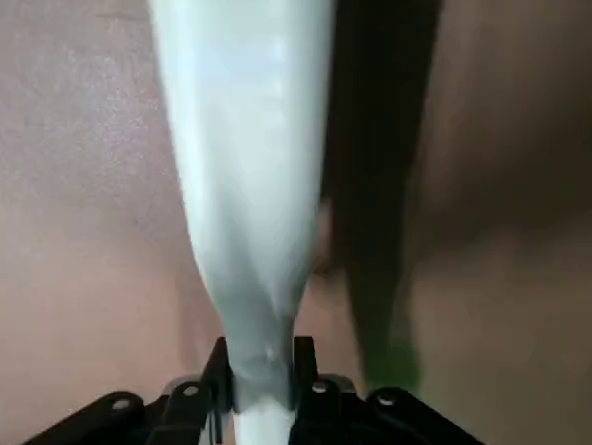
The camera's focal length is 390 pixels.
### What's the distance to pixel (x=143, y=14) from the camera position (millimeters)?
Approximately 134 millimeters.

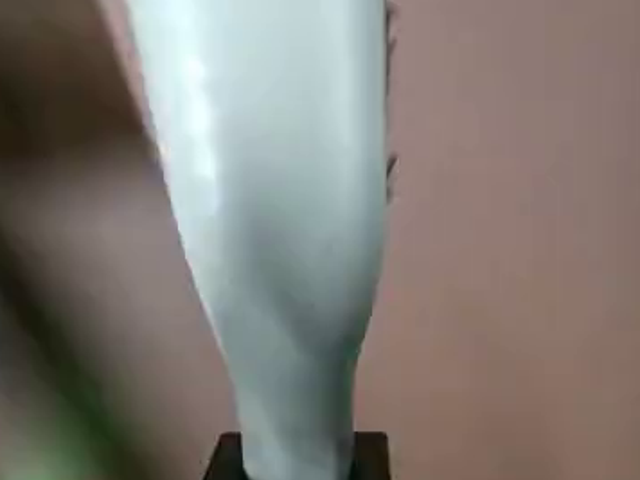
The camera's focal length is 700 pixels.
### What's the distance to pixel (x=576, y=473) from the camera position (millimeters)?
Approximately 516 millimeters.

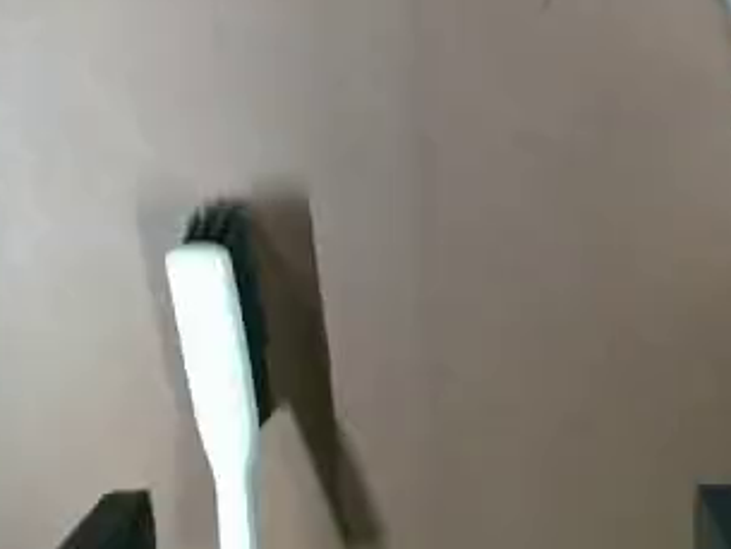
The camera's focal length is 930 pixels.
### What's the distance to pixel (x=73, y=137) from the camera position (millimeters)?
Approximately 591 millimeters.

